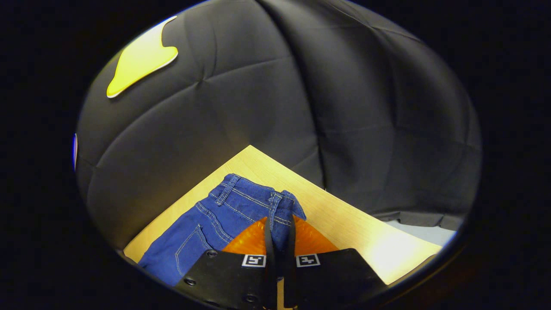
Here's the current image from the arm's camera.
the point at (256, 107) vs the point at (176, 160) closest - The point at (176, 160)
camera range to the point at (369, 149) - 37 cm
camera depth of the point at (202, 111) - 22 cm
measured depth of the point at (179, 143) - 22 cm
the point at (205, 171) depth (from camera) - 28 cm
the point at (260, 146) camera range - 35 cm
